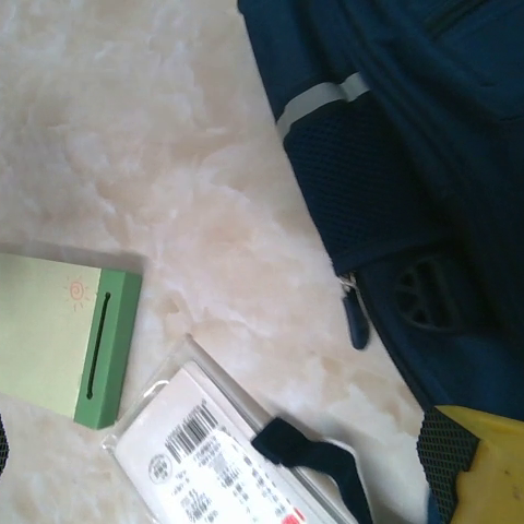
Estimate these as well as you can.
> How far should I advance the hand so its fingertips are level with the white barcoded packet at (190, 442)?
10.2 centimeters more.
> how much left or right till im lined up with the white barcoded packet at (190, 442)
1.1 centimeters to the left.
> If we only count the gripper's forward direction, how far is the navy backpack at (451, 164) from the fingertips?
Around 8.5 centimeters forward.
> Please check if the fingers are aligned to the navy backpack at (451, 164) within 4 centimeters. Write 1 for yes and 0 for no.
0
